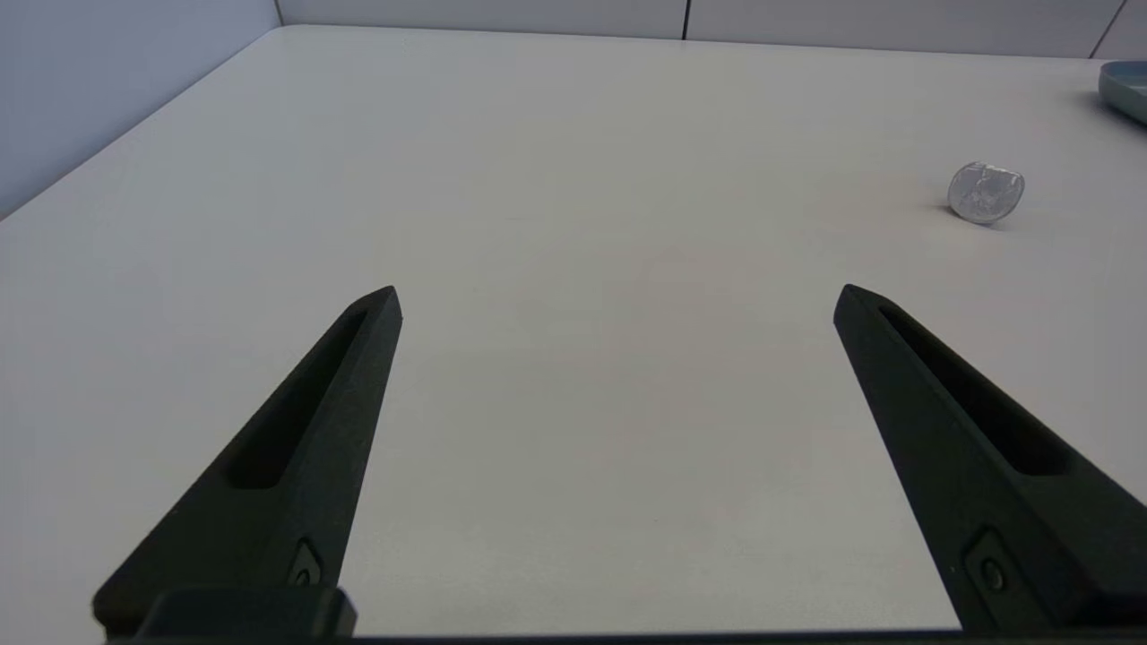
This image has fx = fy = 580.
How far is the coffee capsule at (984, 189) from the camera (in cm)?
31.4
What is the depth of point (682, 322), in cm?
26.7
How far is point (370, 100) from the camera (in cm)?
45.5
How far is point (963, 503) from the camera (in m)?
0.08
